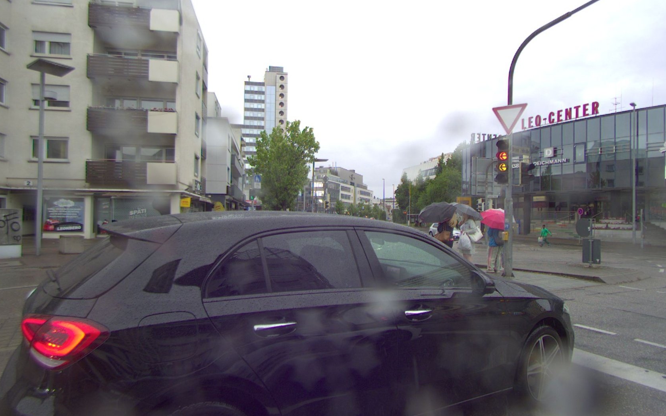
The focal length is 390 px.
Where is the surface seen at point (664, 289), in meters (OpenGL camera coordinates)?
(7.04, -1.67, -8.62)

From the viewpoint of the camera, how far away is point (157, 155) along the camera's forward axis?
23615 millimetres

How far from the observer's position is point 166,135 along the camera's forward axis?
23.1m

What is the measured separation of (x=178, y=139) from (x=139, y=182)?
315 centimetres

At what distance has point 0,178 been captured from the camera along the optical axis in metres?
20.0

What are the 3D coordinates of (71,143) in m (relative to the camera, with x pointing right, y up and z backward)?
(-14.34, 3.40, -20.83)

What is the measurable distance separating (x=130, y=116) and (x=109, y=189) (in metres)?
4.07

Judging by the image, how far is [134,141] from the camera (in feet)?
75.0

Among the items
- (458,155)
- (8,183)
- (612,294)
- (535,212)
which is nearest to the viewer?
(612,294)

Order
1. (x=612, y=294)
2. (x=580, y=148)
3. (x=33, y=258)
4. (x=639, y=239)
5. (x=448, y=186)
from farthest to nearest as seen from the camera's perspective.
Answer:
1. (x=448, y=186)
2. (x=580, y=148)
3. (x=639, y=239)
4. (x=33, y=258)
5. (x=612, y=294)

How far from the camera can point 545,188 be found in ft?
151

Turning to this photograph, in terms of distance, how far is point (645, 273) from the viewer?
37.7 ft

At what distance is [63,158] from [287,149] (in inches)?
598

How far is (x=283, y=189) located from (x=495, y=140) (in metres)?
22.4

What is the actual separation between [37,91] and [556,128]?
1544 cm

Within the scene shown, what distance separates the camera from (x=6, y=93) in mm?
20276

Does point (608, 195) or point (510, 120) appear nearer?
point (510, 120)

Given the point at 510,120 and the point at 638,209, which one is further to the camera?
the point at 638,209

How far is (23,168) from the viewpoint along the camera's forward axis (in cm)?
2040

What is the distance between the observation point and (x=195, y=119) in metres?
27.5

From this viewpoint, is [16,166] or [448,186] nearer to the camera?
[16,166]

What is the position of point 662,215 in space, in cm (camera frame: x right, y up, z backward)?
(3258, -68, -4018)

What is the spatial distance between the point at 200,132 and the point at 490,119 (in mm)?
26116
